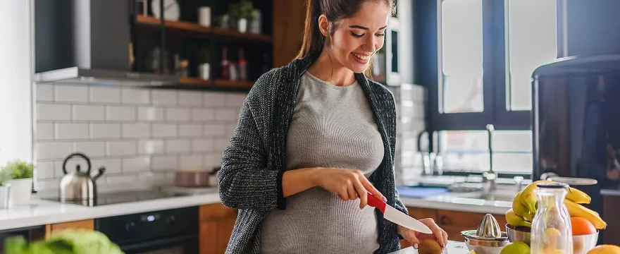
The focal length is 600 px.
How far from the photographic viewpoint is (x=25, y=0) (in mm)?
3205

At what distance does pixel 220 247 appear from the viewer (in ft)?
11.0

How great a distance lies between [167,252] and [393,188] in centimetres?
180

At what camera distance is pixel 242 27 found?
13.1 ft

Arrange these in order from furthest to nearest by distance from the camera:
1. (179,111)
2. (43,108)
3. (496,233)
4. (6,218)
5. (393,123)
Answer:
(179,111) > (43,108) > (6,218) > (393,123) > (496,233)

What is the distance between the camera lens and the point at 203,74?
385cm

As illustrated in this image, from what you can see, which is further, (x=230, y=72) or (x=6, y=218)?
(x=230, y=72)

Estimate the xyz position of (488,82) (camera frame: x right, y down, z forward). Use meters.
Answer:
(1.12, -0.28, 3.76)

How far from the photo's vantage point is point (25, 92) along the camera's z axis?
3.18 m

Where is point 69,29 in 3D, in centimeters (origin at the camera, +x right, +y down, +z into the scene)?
(-128, -52, 319)

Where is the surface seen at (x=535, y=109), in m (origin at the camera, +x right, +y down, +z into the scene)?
(1.01, -0.08, 2.69)

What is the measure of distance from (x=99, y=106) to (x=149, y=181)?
0.57 metres

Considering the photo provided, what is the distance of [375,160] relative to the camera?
1610mm

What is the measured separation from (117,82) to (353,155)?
2.15 m

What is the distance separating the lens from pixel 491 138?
3.60 meters

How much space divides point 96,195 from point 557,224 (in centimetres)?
261

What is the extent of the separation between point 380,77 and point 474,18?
0.73 m

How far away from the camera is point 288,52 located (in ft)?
13.7

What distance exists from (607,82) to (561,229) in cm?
163

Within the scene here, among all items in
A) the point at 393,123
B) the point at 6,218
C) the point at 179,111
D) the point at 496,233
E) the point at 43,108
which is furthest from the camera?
the point at 179,111

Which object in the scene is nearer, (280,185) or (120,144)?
(280,185)

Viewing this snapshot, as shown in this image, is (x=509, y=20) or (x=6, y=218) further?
(x=509, y=20)

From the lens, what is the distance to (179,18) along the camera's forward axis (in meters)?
3.87
